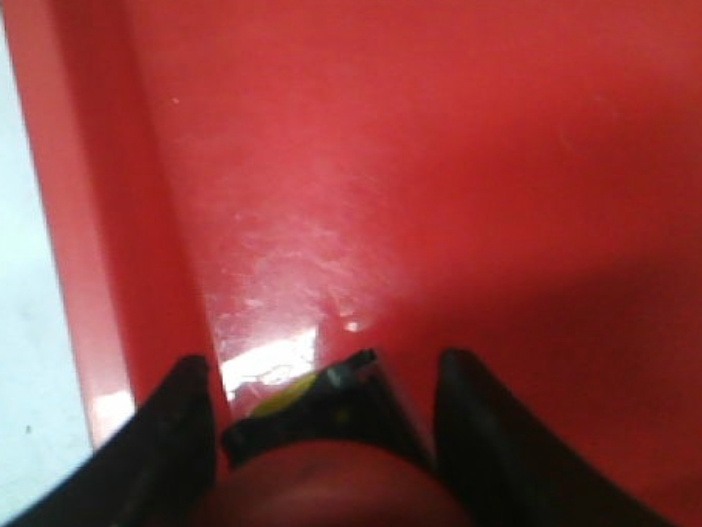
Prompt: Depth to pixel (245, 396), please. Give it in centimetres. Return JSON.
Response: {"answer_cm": 20.5}

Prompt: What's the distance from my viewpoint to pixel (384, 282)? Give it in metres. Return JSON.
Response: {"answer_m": 0.205}

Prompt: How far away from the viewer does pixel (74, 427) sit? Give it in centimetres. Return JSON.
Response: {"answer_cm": 21.1}

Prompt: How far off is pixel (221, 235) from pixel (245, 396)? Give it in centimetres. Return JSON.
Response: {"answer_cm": 4.4}

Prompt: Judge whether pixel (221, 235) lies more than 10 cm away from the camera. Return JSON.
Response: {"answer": true}

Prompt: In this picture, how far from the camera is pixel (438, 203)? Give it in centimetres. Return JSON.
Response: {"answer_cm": 20.6}

